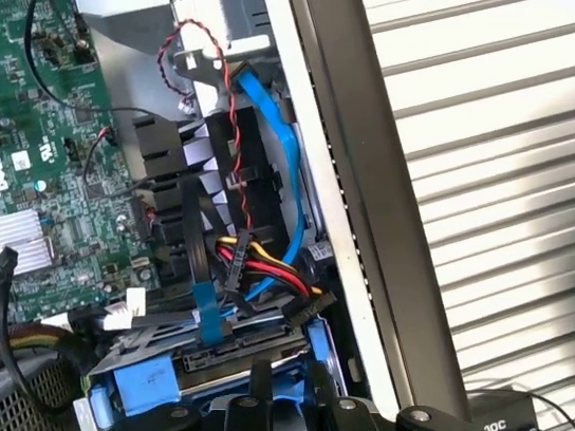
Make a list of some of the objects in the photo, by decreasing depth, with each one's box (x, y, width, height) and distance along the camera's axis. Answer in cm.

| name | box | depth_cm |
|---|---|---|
| black cable connector | [105, 126, 13, 21] | 31.1 |
| black cable connector | [282, 293, 55, 34] | 18.5 |
| black cable connector | [224, 229, 28, 64] | 15.7 |

